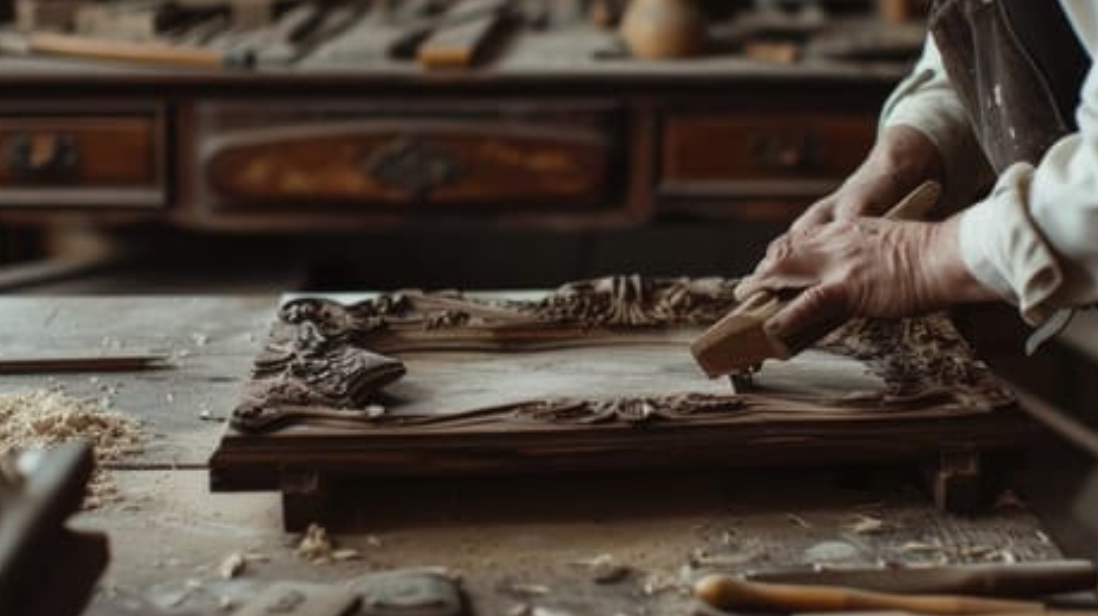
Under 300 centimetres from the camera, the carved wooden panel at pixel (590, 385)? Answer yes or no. Yes.
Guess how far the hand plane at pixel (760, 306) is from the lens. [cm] 196.9 centimetres.
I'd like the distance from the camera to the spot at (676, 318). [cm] 215.6 centimetres.
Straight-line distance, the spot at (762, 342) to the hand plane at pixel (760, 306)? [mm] 31 millimetres.
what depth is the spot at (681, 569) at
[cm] 182.5 centimetres.
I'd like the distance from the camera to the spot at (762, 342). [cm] 195.3 centimetres.
